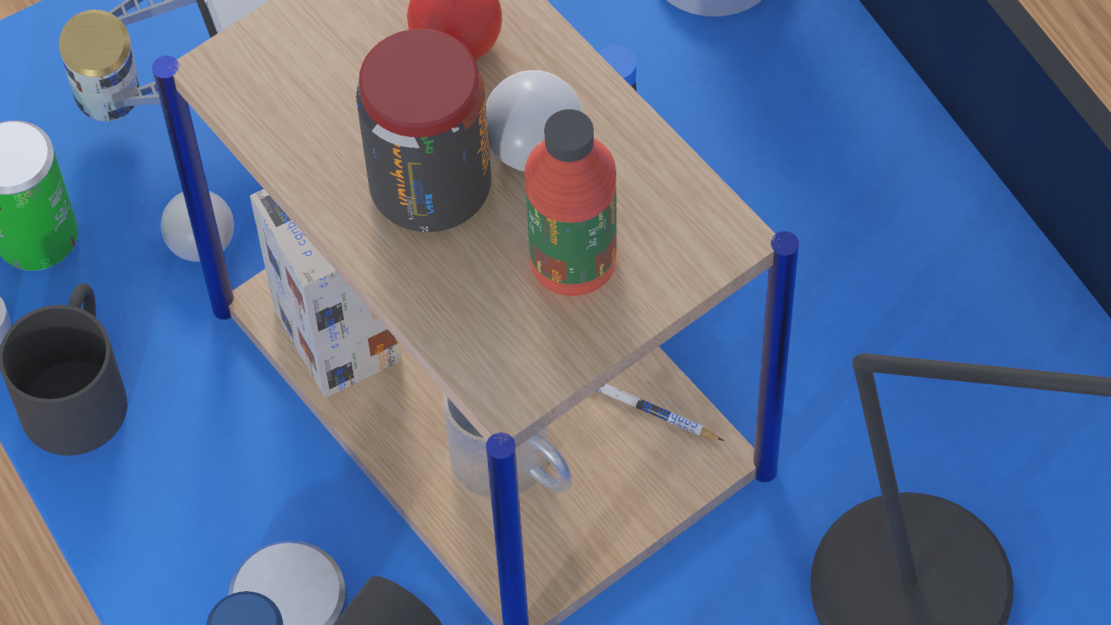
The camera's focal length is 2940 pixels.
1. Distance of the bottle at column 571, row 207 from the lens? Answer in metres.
1.80
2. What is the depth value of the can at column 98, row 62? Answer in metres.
2.21
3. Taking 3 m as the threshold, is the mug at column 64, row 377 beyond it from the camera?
no
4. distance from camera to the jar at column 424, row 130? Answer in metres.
1.82
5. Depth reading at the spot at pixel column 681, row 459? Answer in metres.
2.19
